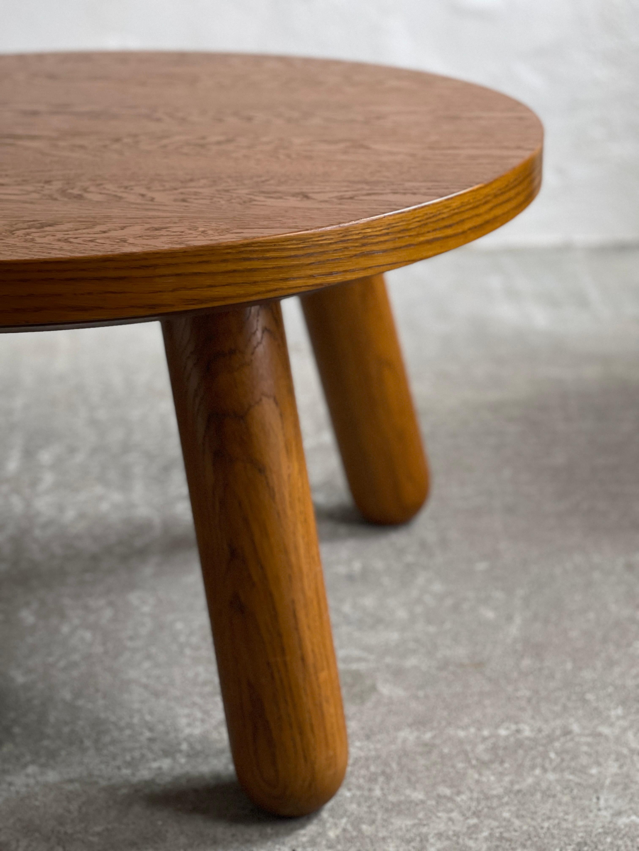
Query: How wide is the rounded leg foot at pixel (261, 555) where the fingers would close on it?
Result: 0.077 m
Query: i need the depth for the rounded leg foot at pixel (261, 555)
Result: 1.086 m
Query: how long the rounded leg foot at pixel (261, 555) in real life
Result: 0.350 m
